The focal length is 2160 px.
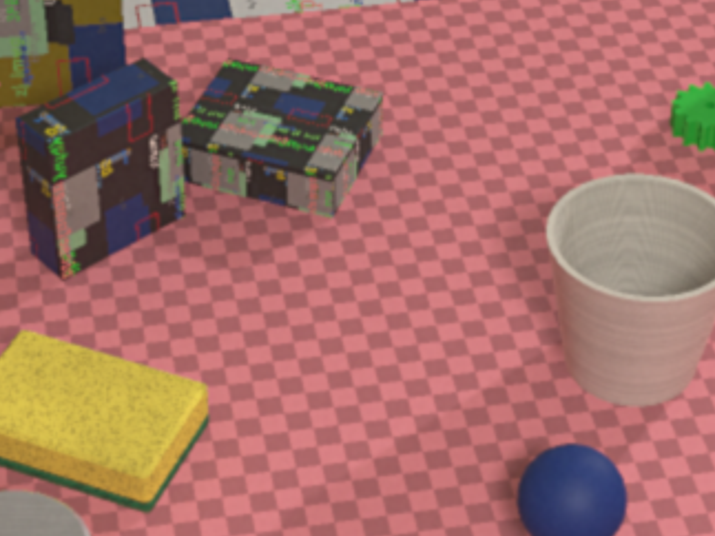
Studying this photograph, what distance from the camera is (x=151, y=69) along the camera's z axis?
40.79 inches

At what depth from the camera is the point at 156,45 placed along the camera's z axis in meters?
1.197

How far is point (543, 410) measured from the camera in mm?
985

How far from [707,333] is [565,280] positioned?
0.072m

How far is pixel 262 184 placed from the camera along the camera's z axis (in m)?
1.087

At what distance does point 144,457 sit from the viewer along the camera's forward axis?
928 millimetres

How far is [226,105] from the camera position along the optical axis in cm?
110.9

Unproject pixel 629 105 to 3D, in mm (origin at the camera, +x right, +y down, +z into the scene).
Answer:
(146, -87, 1158)

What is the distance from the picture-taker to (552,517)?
893 mm

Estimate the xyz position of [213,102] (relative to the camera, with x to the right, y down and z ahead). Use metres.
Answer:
(-0.074, -0.085, 1.111)

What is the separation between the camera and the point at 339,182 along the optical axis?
42.57 inches

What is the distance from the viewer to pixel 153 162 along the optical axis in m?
1.048

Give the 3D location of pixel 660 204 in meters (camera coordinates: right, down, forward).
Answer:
(0.140, -0.029, 0.995)
